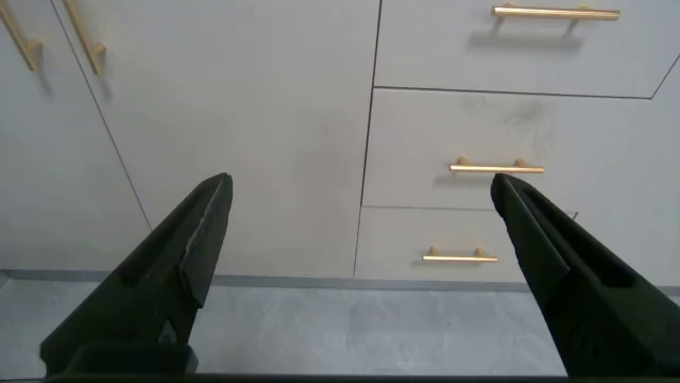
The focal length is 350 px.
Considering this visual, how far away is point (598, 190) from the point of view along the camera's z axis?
62.2 cm

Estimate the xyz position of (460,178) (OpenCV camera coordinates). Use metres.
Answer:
(0.216, -0.022, 0.619)

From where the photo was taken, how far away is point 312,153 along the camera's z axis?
1.895ft

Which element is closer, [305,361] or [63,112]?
[63,112]

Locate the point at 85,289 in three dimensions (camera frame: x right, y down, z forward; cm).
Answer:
(-59.1, 23.2, 81.1)

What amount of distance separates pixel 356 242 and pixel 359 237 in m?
0.015

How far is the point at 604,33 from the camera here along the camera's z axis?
0.432 metres

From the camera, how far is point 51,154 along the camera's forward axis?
573 mm

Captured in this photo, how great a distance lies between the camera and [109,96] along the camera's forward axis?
50.6 centimetres

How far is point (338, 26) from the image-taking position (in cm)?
43.5

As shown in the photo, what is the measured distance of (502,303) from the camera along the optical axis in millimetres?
821

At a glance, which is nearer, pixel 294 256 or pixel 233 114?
pixel 233 114

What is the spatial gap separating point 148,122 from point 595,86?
654 millimetres

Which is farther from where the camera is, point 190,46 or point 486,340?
point 486,340

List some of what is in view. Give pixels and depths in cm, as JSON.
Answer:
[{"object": "drawers", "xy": [510, 127], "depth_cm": 52.4}]

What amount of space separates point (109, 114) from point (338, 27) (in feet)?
1.207

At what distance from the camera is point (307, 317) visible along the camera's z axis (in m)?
0.774

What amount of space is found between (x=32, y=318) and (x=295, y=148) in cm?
70.2
